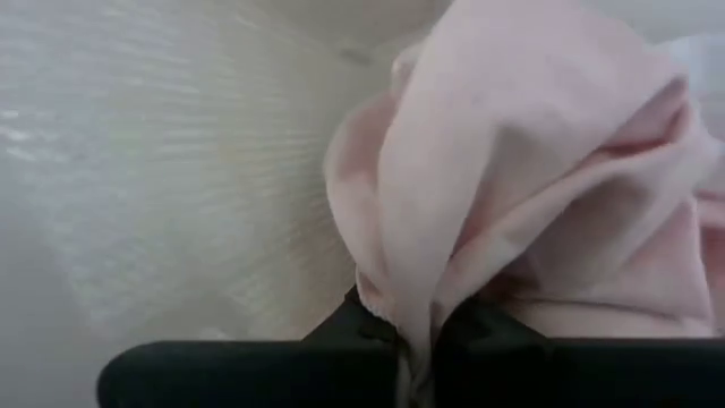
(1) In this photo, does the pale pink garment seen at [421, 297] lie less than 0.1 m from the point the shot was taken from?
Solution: yes
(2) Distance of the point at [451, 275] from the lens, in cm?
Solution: 8 cm
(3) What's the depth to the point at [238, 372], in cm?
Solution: 4 cm
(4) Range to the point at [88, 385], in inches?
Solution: 7 in
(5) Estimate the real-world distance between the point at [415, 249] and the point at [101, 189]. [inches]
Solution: 9 in
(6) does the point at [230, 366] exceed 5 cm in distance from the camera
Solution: no
